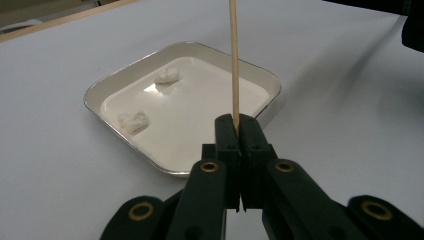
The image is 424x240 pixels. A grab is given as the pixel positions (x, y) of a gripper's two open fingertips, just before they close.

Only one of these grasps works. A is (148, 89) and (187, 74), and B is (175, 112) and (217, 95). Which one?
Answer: A

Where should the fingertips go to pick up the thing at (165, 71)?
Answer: [[148, 88], [187, 74]]

